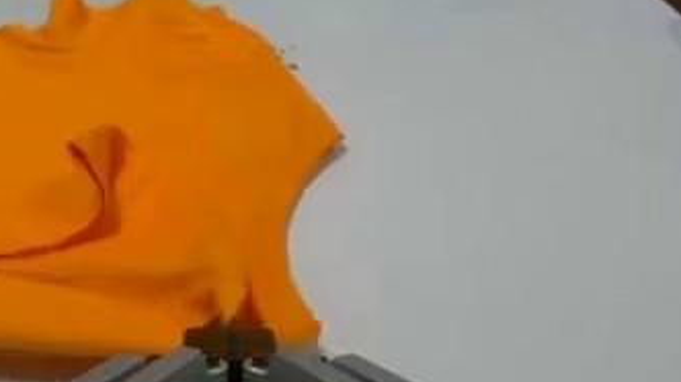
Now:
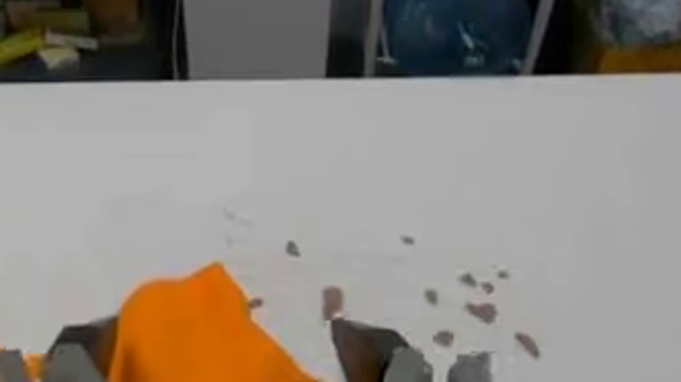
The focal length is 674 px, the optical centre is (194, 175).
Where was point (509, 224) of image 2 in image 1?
[306, 32]
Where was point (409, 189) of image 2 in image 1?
[255, 21]
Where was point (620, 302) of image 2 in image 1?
[350, 55]
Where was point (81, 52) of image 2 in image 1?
hidden
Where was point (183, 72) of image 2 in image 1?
hidden
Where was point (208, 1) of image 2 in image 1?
hidden
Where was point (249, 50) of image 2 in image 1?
hidden
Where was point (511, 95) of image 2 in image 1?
out of view
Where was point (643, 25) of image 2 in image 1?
hidden
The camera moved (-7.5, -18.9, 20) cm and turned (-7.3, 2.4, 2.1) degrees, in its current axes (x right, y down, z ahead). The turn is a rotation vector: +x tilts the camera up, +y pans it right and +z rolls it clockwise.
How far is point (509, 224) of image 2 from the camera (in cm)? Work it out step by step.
Match in image 1: (306, 32)
Lens distortion: small
With the camera's turn undone = (306, 32) rotated by (7.3, -2.4, -2.1) degrees = (274, -63)
Disparity in y = -63 - 224 = -287 px
Pixels from centre = -63 - 175 = -238 px
Depth = (focal length × move down - pixels from centre × move ahead) / disparity = (674 × (-18.9) - (-238) × 20) / (-287) = (-12738.6 - (-4760)) / (-287) = -7978.6 / (-287) = 27.8 cm
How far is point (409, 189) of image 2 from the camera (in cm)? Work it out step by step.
Match in image 1: (255, 21)
Lens distortion: small
With the camera's turn undone = (255, 21) rotated by (7.3, -2.4, -2.1) degrees = (221, -74)
Disparity in y = -74 - 189 = -263 px
Pixels from centre = -74 - 175 = -249 px
Depth = (focal length × move down - pixels from centre × move ahead) / disparity = (674 × (-18.9) - (-249) × 20) / (-263) = (-12738.6 - (-4980)) / (-263) = -7758.6 / (-263) = 29.5 cm
